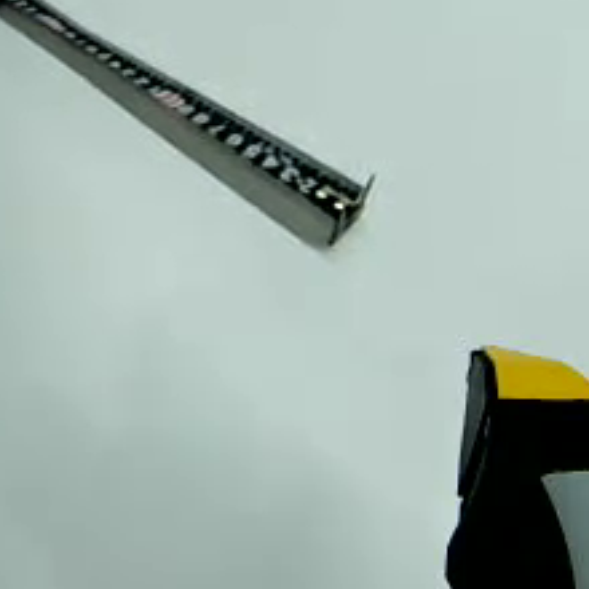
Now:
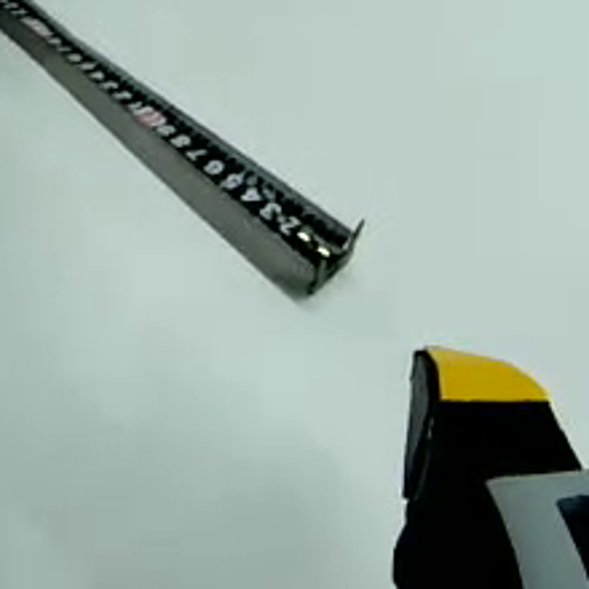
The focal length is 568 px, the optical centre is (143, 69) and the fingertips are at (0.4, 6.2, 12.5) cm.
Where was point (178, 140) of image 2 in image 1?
[198, 118]
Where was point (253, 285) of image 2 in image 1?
[277, 242]
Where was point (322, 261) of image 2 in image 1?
[340, 214]
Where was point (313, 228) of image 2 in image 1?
[329, 187]
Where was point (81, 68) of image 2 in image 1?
[98, 58]
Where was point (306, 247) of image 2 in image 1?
[324, 203]
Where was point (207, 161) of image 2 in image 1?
[227, 135]
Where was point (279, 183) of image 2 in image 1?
[295, 150]
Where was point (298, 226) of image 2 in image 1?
[315, 186]
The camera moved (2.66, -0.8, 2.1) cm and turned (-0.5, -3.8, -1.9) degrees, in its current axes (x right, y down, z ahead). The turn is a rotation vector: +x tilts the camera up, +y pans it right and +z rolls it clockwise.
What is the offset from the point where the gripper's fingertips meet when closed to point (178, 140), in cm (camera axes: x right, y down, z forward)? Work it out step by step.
In image 1: (198, 118)
Lens distortion: small
With the camera's turn undone = (198, 118) rotated by (0.5, 3.8, 1.9) degrees = (235, 116)
Disparity in x = 235 - 178 = 57 px
Pixels from centre = 235 - 143 = 92 px
Depth = (focal length * move right - pixels from centre * move ahead) / disparity = (568 * 2.66 - 92 * 2.1) / 57 = (1510.88 - 193.2) / 57 = 1317.68 / 57 = 23.1 cm
Right of the camera = (x - centre x) * depth / focal length = (178 - 143) * 23.1 / 568 = 1.4 cm
Down from the camera = (y - centre y) * depth / focal length = (140 - 69) * 23.1 / 568 = 2.9 cm
Offset = (right, down, depth) - fingertips = (1.4, 2.9, 23.1) - (0.4, 6.2, 12.5) = (1.0, -3.3, 10.6) cm
Between the fingers? no
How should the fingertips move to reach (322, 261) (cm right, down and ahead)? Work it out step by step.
In image 1: (340, 214)
Lens distortion: large, but it has little effect on this depth
With the camera's turn undone = (340, 214) rotated by (0.5, 3.8, 1.9) degrees = (378, 220)
Disparity in x = 378 - 322 = 56 px
Pixels from centre = 378 - 143 = 235 px
Depth = (focal length * move right - pixels from centre * move ahead) / disparity = (568 * 2.66 - 235 * 2.1) / 56 = (1510.88 - 493.5) / 56 = 1017.38 / 56 = 18.2 cm
Right of the camera ≈ 6.2 cm
Down from the camera ≈ 6.6 cm
Offset = (right, down, depth) - fingertips = (6.2, 6.6, 18.2) - (0.4, 6.2, 12.5) = (5.8, 0.4, 5.7) cm
Between the fingers? no
